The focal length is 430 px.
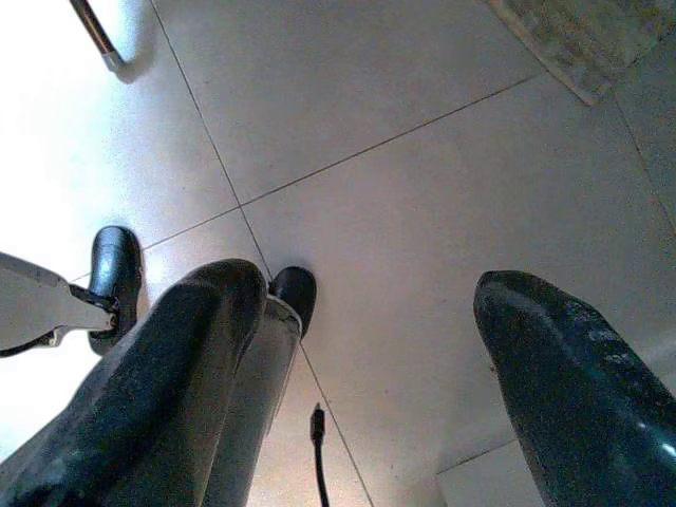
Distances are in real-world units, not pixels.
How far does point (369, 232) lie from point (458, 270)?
0.143m

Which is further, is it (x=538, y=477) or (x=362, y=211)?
(x=362, y=211)

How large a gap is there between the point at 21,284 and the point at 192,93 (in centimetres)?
35.1

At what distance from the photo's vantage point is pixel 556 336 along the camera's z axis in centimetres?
6.8

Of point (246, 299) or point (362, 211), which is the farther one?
point (362, 211)

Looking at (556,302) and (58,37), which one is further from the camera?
(58,37)

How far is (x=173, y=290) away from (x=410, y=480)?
0.696 metres

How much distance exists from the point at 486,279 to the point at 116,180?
639 mm

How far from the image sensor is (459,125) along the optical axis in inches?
24.48

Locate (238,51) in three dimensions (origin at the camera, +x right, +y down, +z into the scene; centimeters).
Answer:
(-14.3, -28.2, 60.8)

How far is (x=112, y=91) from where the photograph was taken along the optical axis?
2.010 feet

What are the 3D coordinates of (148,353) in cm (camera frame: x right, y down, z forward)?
(-2.7, 1.5, 6.1)

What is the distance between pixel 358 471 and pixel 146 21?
0.736 metres

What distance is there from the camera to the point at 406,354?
2.101 feet

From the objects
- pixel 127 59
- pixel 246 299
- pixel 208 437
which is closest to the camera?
pixel 208 437

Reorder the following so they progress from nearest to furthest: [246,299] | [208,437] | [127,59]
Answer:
1. [208,437]
2. [246,299]
3. [127,59]

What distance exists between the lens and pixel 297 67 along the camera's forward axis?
2.004ft

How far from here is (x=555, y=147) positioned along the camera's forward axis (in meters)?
0.631

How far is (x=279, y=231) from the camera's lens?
0.621m

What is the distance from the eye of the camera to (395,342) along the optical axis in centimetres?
63.8

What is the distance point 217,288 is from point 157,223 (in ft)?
1.949

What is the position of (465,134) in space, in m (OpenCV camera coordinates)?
(0.185, -0.166, 0.623)

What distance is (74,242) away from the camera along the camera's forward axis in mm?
619
